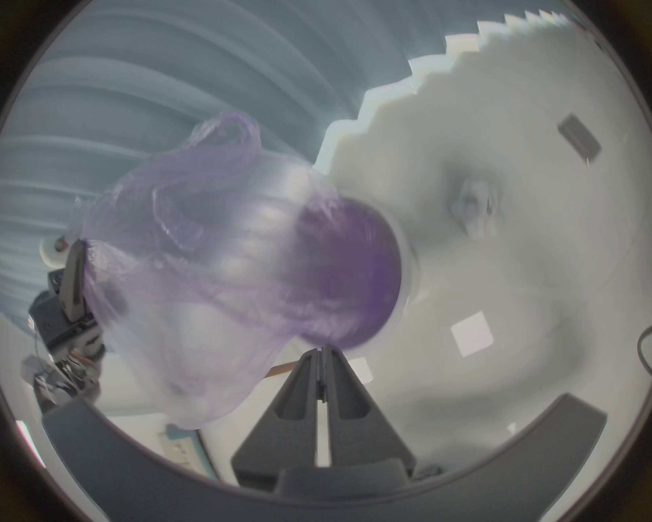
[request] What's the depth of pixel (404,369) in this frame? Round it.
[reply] ~36 cm
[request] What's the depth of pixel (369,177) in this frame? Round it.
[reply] ~47 cm
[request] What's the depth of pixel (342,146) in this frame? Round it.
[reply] ~53 cm
